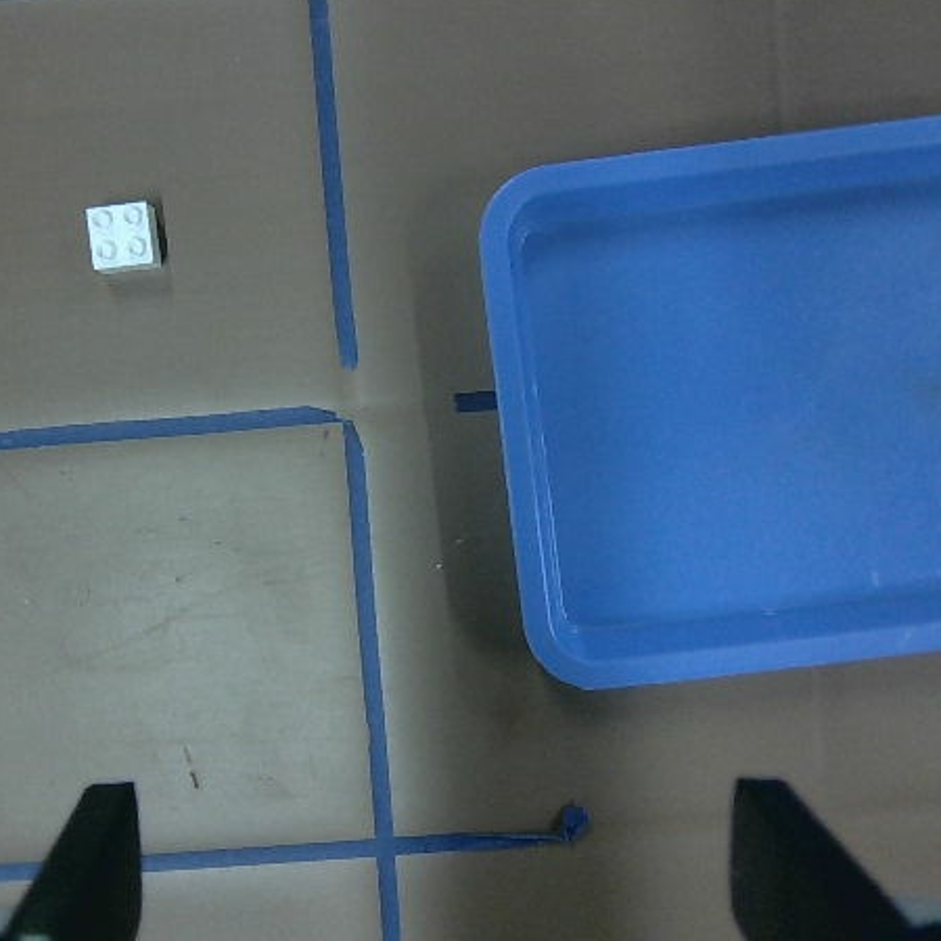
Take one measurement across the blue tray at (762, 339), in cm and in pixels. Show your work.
Actual size ~ 26.5 cm
Opposite edges: (750, 141), (810, 664)
Apparent size = sqrt((810 - 750)**2 + (664 - 141)**2) = 526 px
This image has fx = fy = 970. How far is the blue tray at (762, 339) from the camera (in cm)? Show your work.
Distance from the camera = focal length * actual size / apparent size = 970 * 26.5 / 526 = 48.9 cm
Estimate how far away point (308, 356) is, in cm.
52.6
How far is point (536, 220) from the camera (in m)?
0.51
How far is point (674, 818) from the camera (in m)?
0.53
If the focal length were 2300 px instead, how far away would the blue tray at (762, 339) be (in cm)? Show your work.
Distance from the camera = focal length * actual size / apparent size = 2300 * 26.5 / 526 = 115.9 cm
